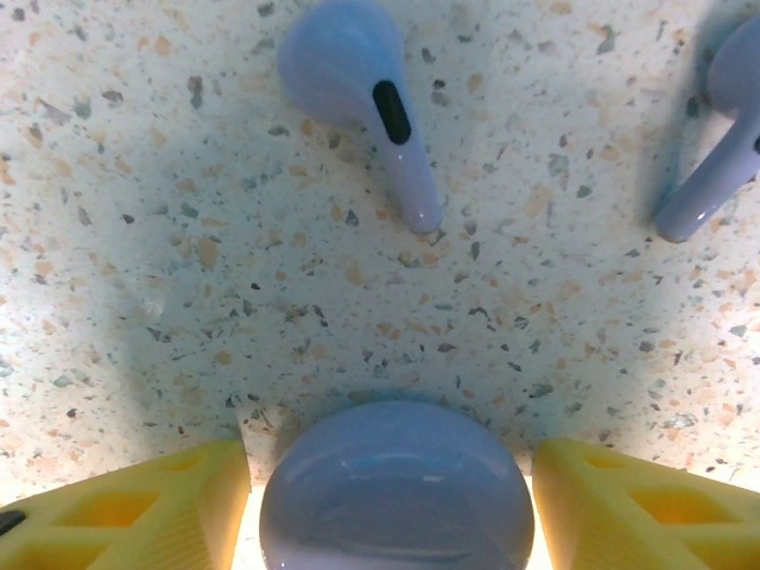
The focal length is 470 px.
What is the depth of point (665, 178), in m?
0.07
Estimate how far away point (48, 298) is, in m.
0.08
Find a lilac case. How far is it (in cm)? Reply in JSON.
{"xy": [396, 487], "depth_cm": 7.2}
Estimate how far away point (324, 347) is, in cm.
8.3
